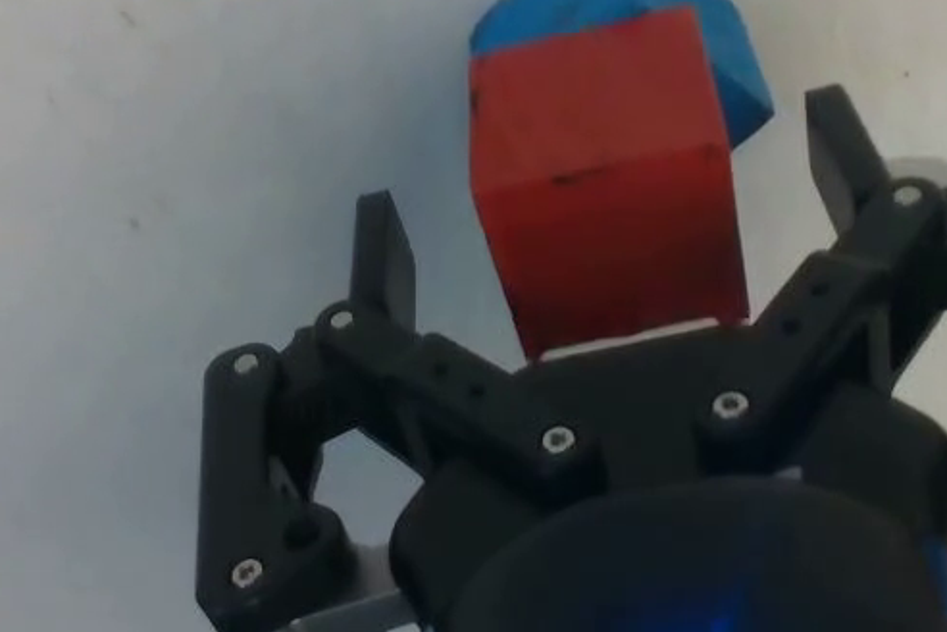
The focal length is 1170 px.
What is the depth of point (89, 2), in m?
0.301
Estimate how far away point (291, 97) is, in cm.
32.0
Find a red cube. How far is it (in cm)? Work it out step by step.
Position in the image: (599, 147)
Opposite edges: (478, 207), (727, 160)
Span in the image = √((727 - 478)² + (207 - 160)²) = 253 px
True span ≈ 4.7 cm
Distance from the camera = focal length · true span / span in the image = 1170 · 4.7 / 253 = 21.7 cm
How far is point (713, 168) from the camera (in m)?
0.216
